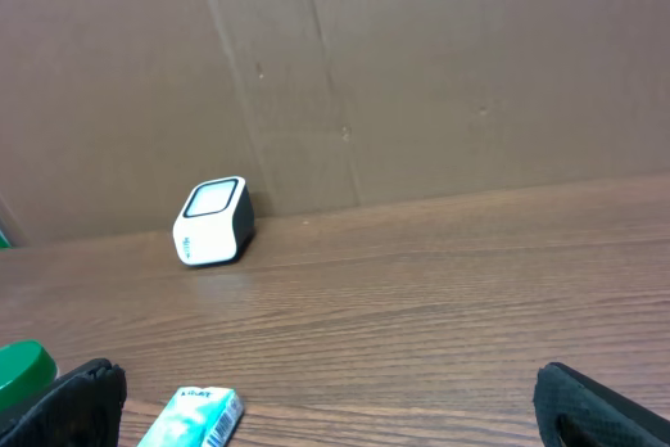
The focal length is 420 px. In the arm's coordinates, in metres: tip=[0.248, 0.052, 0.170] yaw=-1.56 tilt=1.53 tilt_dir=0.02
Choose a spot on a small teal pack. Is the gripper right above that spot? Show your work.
Small teal pack: at (189, 434)
Where the gripper would land: below the image
Error right in the image ≈ -0.145 m
Error up in the image ≈ 0.126 m
Image right, in the arm's axes = (cos(yaw), sin(yaw)) = (cos(-1.56), sin(-1.56)) = (0.011, -1.000)
Image up, in the arm's axes = (-sin(yaw), cos(yaw)) = (1.000, 0.011)
Move = error right * image right + error up * image up = -0.145 * (0.011, -1.000) + 0.126 * (1.000, 0.011) = (0.124, 0.146) m
Target = tip + move = (0.248, 0.052) + (0.124, 0.146) = (0.372, 0.198) m
Distance to move = sqrt(0.124^2 + 0.146^2) = 0.192 m
Lined up (within 0.02 m)? 0.192 >= 0.02, so no
